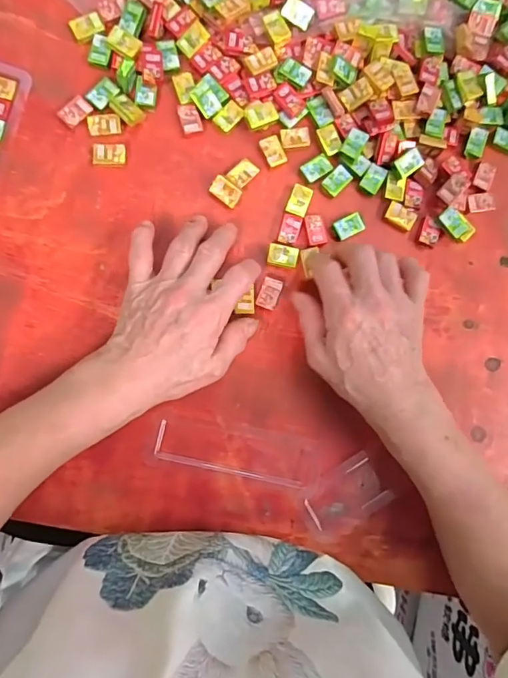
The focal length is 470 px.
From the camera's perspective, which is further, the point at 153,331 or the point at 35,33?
the point at 35,33

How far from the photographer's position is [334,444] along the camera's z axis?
38.7cm

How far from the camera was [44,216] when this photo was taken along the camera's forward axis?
37.8cm

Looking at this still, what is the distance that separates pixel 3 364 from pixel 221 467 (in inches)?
7.47

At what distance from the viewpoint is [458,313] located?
0.414 metres

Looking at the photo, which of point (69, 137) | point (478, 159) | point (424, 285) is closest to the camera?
point (424, 285)

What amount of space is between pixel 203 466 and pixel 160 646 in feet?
0.492

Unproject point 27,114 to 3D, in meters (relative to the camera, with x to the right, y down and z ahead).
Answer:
(-0.183, -0.181, 0.377)

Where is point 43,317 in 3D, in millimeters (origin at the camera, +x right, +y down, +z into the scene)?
(-168, -17, 373)

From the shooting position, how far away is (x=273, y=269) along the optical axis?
0.398m

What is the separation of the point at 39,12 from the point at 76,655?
46.6cm

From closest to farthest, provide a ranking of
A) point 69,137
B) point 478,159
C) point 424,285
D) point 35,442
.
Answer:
point 35,442 → point 424,285 → point 69,137 → point 478,159

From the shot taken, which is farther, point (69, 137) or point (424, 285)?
point (69, 137)

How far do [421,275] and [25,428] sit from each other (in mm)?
293

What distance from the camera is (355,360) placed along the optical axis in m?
0.334

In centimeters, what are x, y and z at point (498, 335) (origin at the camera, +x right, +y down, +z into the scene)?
(21.8, -0.3, 41.7)

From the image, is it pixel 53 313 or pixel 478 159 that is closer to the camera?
pixel 53 313

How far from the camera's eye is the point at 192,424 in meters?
0.377

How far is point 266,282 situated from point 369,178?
0.427ft

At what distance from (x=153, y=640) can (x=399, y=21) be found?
0.513 meters

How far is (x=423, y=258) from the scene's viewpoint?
412 mm

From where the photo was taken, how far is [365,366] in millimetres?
333

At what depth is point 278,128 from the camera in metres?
0.401
